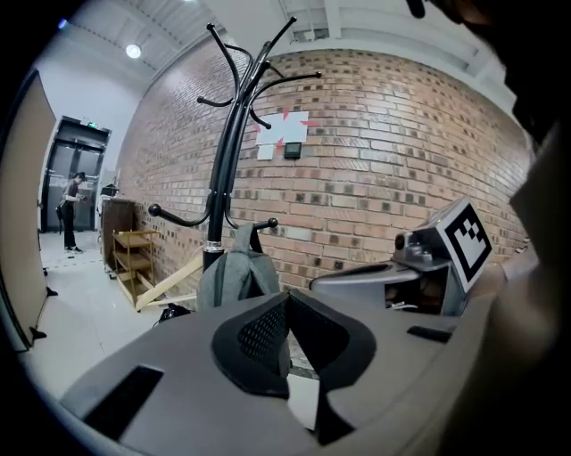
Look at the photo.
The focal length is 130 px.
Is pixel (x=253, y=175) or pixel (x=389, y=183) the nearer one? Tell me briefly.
Should be pixel (x=389, y=183).
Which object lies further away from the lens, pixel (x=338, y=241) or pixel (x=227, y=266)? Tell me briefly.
I'd go with pixel (x=338, y=241).
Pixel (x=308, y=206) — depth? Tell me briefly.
About 24.8 inches.
